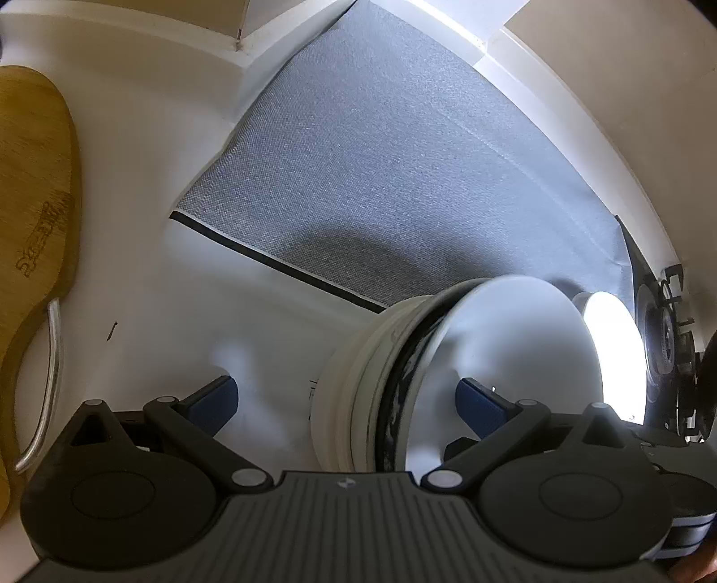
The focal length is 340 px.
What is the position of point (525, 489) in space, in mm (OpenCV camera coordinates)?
(36, 36, 54)

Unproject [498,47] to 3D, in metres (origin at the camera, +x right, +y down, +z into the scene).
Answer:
(0.221, -0.375, 0.348)

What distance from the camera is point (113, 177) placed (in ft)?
0.516

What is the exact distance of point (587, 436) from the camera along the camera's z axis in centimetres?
7.3

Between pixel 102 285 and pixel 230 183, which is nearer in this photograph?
pixel 102 285

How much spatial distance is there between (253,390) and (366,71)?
10.11 inches

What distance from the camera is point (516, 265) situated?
27.0 centimetres

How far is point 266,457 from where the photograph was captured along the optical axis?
0.160 metres

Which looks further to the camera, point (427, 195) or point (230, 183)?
point (427, 195)

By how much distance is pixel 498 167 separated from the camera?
0.290 m

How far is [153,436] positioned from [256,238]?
124 mm

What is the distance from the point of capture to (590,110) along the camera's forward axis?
376 millimetres

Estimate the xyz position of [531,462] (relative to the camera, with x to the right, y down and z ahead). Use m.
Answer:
(0.041, 0.035, 0.062)

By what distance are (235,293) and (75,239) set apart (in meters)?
0.097

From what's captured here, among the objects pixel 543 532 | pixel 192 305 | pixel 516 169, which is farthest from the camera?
pixel 516 169

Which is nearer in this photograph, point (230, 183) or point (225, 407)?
point (225, 407)

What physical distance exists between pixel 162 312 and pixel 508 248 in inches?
10.42

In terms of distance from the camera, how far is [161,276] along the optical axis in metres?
0.160

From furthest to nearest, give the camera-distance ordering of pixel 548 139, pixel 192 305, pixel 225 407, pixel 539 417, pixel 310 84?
pixel 548 139, pixel 310 84, pixel 192 305, pixel 225 407, pixel 539 417

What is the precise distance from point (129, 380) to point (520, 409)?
0.170m

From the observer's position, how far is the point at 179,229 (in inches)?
6.61

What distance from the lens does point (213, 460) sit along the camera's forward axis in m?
0.068

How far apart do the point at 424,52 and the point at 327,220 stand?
0.756ft
